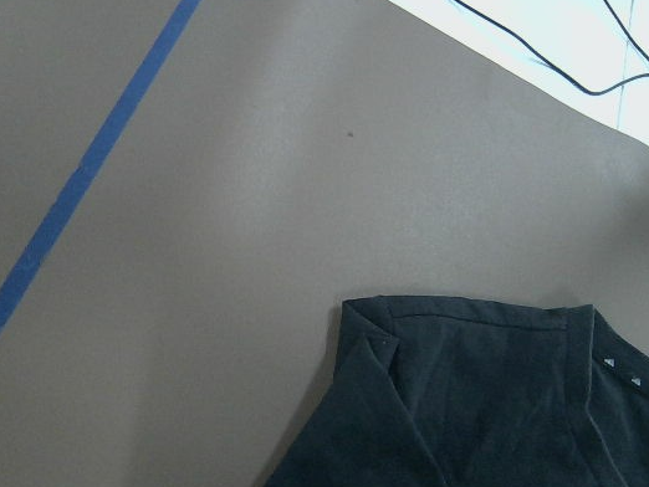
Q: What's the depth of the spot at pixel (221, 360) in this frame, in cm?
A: Close to 27.7 centimetres.
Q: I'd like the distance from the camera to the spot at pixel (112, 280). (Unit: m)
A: Close to 0.271 metres.
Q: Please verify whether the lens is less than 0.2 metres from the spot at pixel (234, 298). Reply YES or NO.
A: NO.
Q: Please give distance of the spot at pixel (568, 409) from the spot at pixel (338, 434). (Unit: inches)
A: Just about 5.7 inches.
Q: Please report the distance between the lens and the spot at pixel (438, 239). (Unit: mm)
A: About 346 millimetres.
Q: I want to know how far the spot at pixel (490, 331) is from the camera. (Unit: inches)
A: It's about 13.2 inches away.
